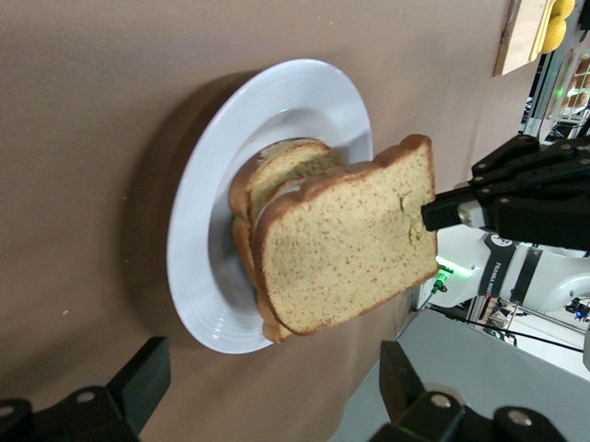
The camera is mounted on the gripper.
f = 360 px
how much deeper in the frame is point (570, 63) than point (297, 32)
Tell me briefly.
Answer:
140.2 cm behind.
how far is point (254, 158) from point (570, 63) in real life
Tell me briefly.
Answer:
Looks like 204.7 cm.
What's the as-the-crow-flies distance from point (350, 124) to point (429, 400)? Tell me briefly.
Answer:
About 22.7 cm apart.
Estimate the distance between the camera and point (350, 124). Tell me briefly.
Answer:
Roughly 29.0 cm from the viewpoint.
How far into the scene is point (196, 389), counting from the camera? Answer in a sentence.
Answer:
The camera is 29.4 cm from point (196, 389).
